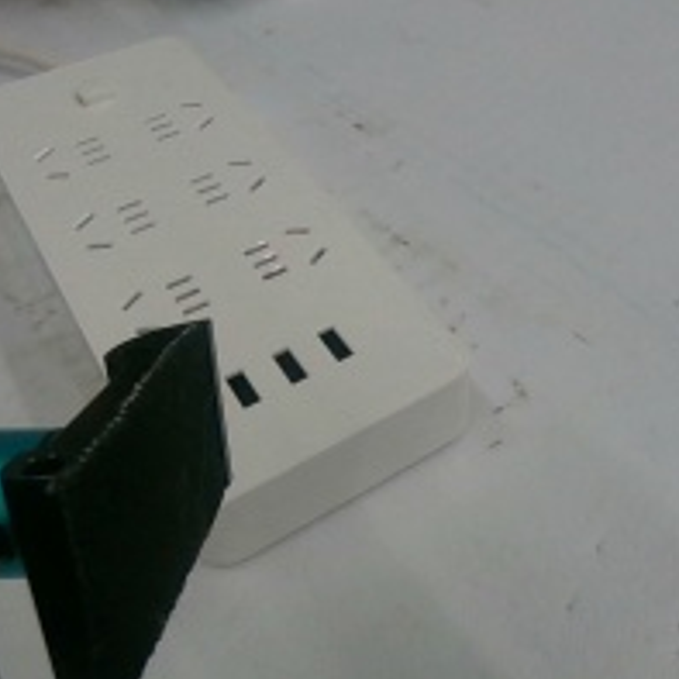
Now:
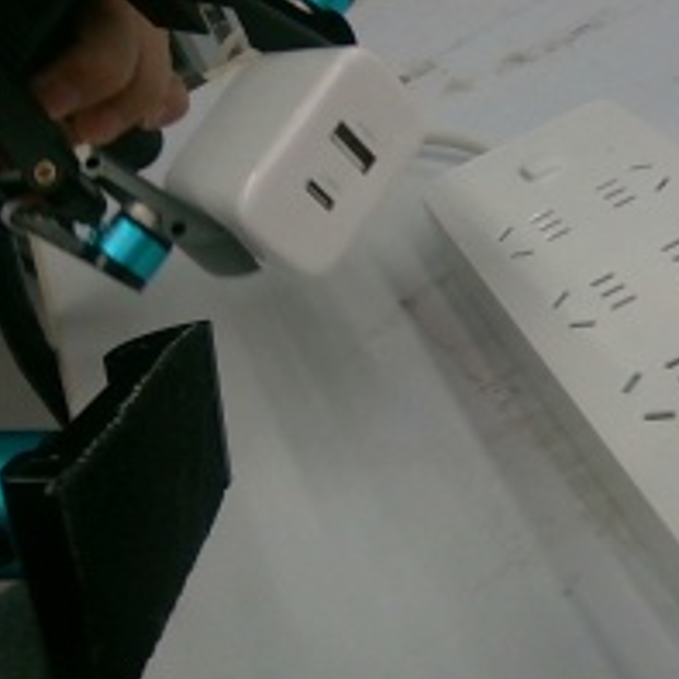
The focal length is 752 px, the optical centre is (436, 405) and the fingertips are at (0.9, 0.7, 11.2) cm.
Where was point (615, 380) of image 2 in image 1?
[118, 298]
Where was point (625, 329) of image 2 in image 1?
[138, 252]
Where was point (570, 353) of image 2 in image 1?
[83, 272]
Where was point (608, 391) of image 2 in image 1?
[109, 307]
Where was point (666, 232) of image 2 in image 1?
[198, 167]
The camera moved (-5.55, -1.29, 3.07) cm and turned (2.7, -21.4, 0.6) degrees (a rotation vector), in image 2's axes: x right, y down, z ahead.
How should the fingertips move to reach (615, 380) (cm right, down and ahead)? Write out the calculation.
Same point in image 1: (118, 298)
Lens distortion: small
Without the rotation = (118, 298) rotated by (-2.7, 21.4, -0.6) degrees = (416, 343)
Parallax in x = 416 - 615 = -199 px
Pixels from centre = 416 - 436 = -20 px
Depth = (focal length · move right - pixels from centre · move ahead) / parallax = (752 · (-5.55) - (-20) · 3.07) / (-199) = (-4173.6 - (-61.4)) / (-199) = -4112.2 / (-199) = 20.7 cm
Right of the camera = (x - centre x) · depth / focal length = (615 - 436) · 20.7 / 752 = 4.9 cm
Down from the camera = (y - centre y) · depth / focal length = (380 - 405) · 20.7 / 752 = -0.7 cm
Offset = (right, down, depth) - fingertips = (4.9, -0.7, 20.7) - (0.9, 0.7, 11.2) = (4.0, -1.4, 9.5) cm
Would closing now pinch that exact spot? no
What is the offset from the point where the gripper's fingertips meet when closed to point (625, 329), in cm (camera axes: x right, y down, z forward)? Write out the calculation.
Same point in image 1: (138, 252)
Lens distortion: small
Without the rotation = (138, 252) rotated by (-2.7, 21.4, -0.6) degrees = (433, 300)
Parallax in x = 433 - 625 = -192 px
Pixels from centre = 433 - 436 = -3 px
Depth = (focal length · move right - pixels from centre · move ahead) / parallax = (752 · (-5.55) - (-3) · 3.07) / (-192) = (-4173.6 - (-9.21)) / (-192) = -4164.39 / (-192) = 21.7 cm
Right of the camera = (x - centre x) · depth / focal length = (625 - 436) · 21.7 / 752 = 5.5 cm
Down from the camera = (y - centre y) · depth / focal length = (329 - 405) · 21.7 / 752 = -2.2 cm
Offset = (right, down, depth) - fingertips = (5.5, -2.2, 21.7) - (0.9, 0.7, 11.2) = (4.6, -2.9, 10.5) cm
Would closing now pinch that exact spot? no
